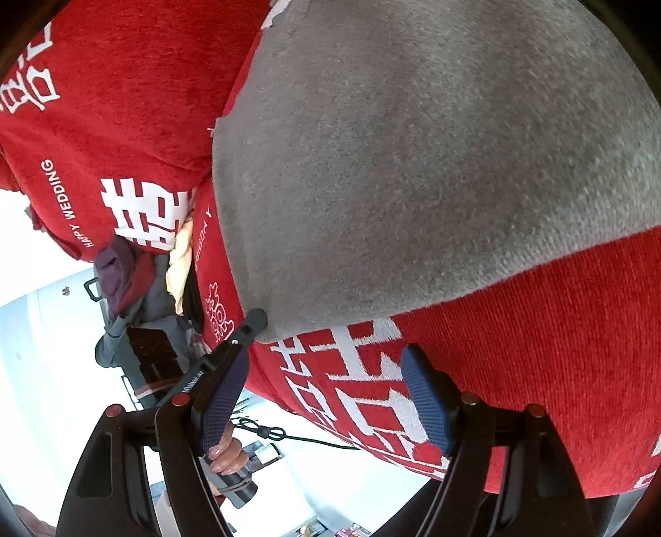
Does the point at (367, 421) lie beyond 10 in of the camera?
nope
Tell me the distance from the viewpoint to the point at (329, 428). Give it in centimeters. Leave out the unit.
26.8
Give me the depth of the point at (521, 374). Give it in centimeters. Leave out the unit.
7.9
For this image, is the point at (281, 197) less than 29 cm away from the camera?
yep
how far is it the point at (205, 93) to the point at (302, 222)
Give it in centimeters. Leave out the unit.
27.7
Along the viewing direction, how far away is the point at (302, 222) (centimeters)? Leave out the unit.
16.1
